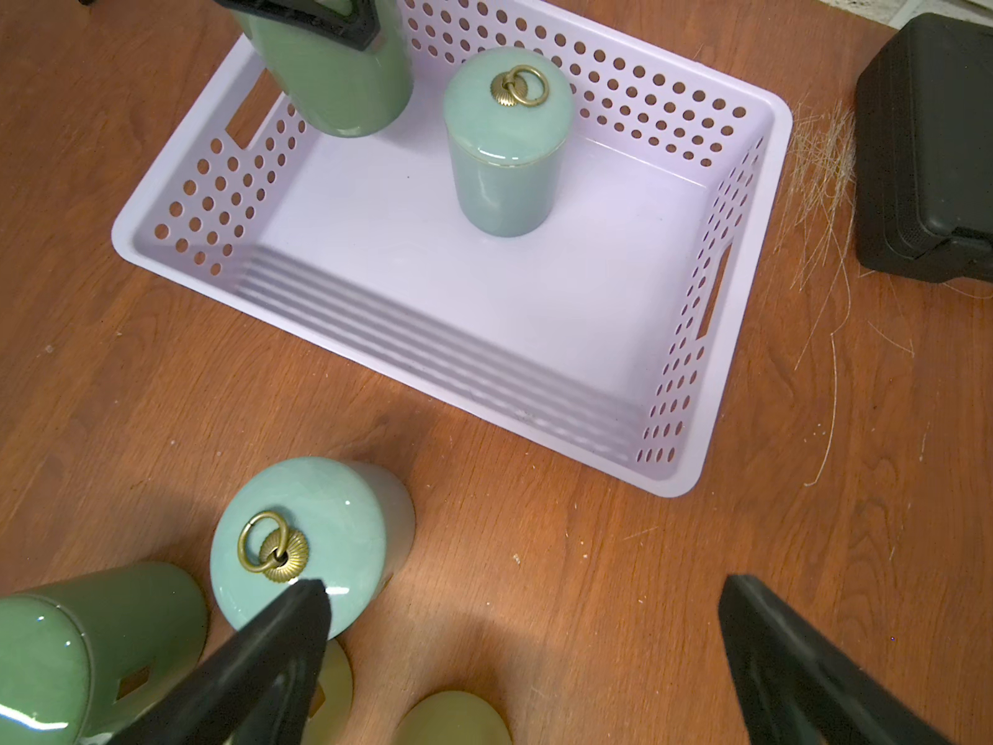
How wide does the teal tea canister at [507, 102] measure? Tell me briefly.
Measured across, the teal tea canister at [507, 102] comes to 2.9in.
If I'm looking through this camera, how far away is the teal tea canister at [507, 102]? Use a full sentence.
The distance between the lens and the teal tea canister at [507, 102] is 9.5in.
Tell me the distance from the camera to the basket. Tell me briefly.
The range from the camera to the basket is 12.3in.
